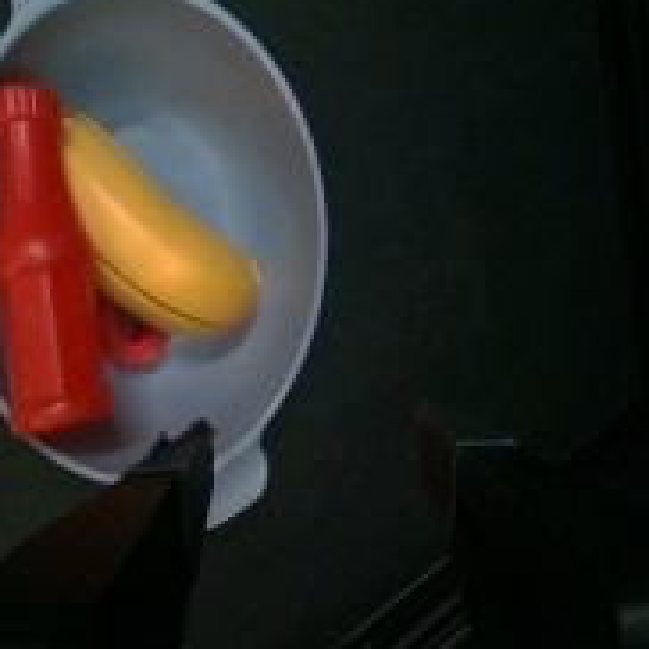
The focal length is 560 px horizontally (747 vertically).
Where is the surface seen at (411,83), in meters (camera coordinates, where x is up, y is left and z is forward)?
(0.081, -0.039, 0.260)

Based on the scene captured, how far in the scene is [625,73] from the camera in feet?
1.00

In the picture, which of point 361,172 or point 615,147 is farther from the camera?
point 615,147

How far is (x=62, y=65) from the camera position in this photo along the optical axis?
0.586ft

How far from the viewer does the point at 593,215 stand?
0.31 meters

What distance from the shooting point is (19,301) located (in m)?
0.17

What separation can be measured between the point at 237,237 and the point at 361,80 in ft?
0.25

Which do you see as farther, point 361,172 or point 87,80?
point 361,172

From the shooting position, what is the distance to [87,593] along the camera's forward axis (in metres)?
0.07

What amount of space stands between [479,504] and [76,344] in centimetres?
12.6

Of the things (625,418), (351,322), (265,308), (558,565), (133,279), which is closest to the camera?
(558,565)

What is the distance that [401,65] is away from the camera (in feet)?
0.84

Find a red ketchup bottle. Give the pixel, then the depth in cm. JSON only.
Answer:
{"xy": [41, 258], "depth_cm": 16.6}

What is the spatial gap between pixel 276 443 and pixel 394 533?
0.261ft

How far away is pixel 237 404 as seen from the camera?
206 mm

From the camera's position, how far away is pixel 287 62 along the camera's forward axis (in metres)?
0.24

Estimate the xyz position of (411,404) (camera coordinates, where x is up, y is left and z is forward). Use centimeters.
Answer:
(-3.1, -4.4, 28.5)

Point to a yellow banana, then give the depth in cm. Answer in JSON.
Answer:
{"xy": [162, 237], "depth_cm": 18.5}

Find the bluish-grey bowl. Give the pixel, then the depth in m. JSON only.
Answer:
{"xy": [233, 115], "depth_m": 0.205}

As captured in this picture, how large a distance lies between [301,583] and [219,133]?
0.545ft
